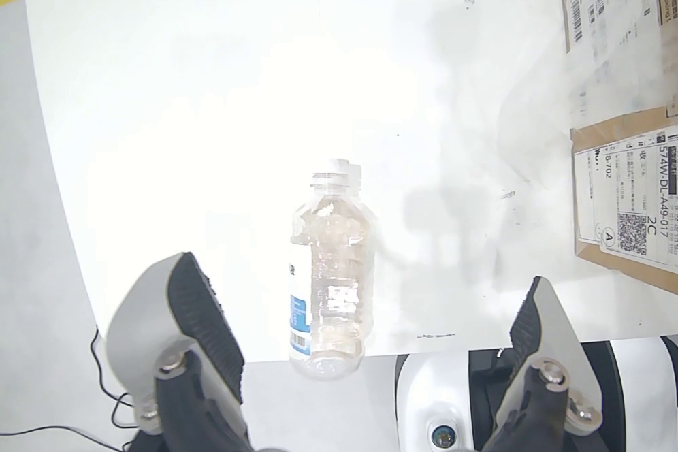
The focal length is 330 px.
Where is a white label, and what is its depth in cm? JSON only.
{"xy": [660, 186], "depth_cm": 18.6}
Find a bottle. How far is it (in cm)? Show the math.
Location: (330, 264)
Endpoints: (330, 160), (330, 379)
Size in the image = 379 − 160 = 219 px
Physical size ≈ 18.8 cm
Distance = focal length × physical size / size in the image = 330 × 18.8 / 219 = 28.3 cm
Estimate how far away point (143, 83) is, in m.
0.289
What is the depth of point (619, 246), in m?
0.231
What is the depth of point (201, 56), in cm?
28.1
